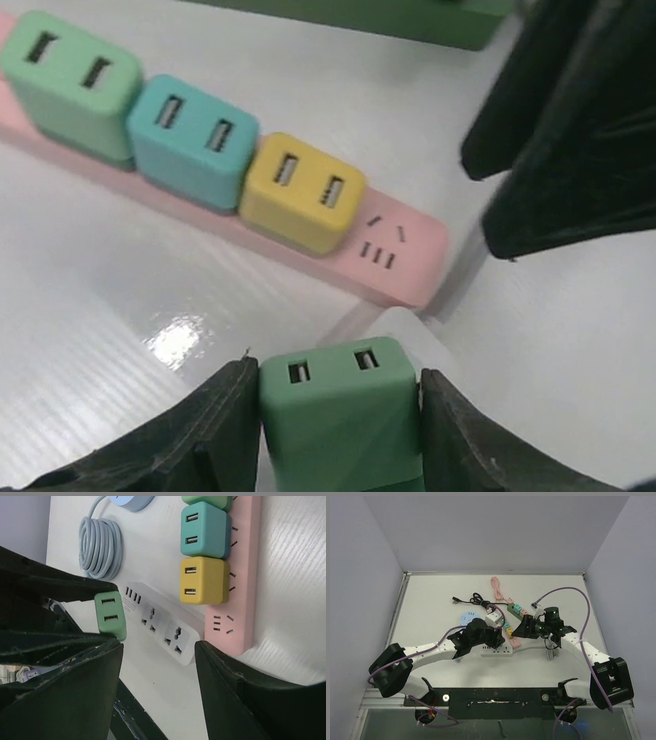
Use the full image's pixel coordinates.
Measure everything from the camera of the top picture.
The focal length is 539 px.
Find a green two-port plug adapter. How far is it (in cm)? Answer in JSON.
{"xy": [339, 435], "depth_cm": 13.3}
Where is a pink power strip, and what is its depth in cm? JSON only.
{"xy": [393, 248], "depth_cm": 24.3}
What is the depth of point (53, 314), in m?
0.224
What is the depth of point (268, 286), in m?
0.251
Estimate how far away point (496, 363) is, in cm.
27.9
